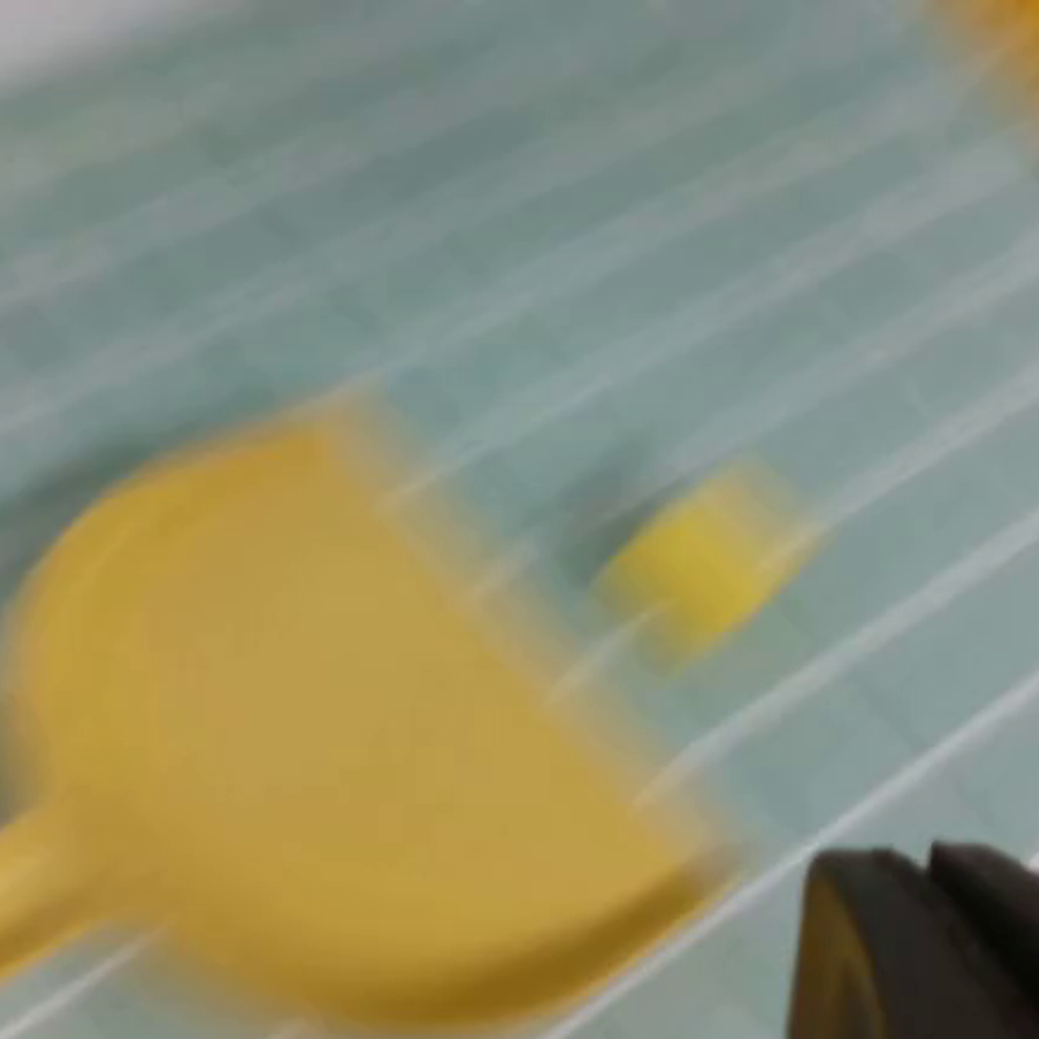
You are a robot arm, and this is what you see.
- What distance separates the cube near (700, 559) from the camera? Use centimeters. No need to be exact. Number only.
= 41
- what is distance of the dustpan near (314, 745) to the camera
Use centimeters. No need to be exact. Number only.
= 41
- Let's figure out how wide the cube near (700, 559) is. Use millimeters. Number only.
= 39
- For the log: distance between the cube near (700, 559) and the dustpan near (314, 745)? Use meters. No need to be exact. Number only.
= 0.12
